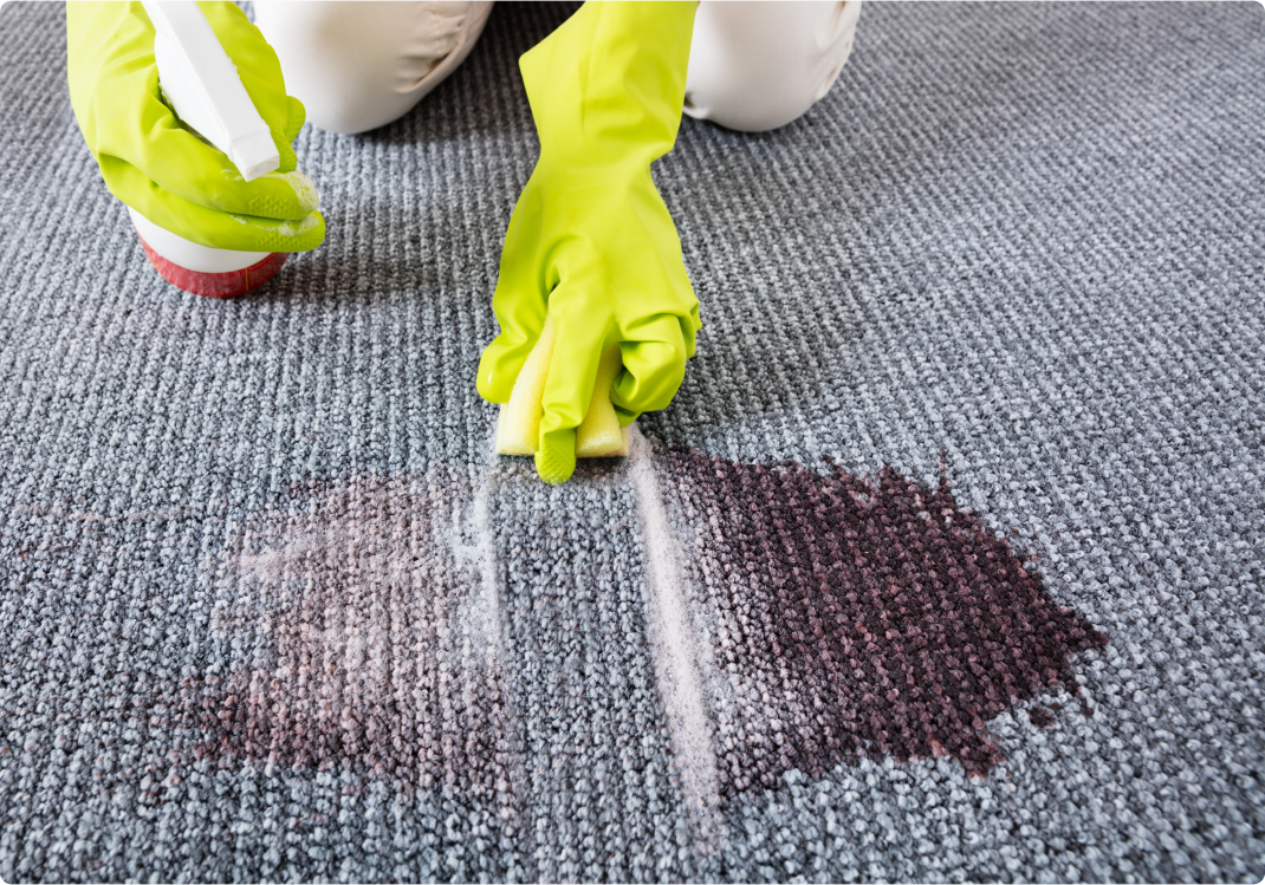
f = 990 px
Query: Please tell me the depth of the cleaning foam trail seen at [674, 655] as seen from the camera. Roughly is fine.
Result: 49 centimeters.
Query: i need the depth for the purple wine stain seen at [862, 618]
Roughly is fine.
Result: 51 centimeters.
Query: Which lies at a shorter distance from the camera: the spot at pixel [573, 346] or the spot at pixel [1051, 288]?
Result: The spot at pixel [573, 346].
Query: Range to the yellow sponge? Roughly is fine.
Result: 56 centimeters.
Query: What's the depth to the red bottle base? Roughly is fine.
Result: 65 centimeters.
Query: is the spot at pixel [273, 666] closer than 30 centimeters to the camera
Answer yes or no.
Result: No.
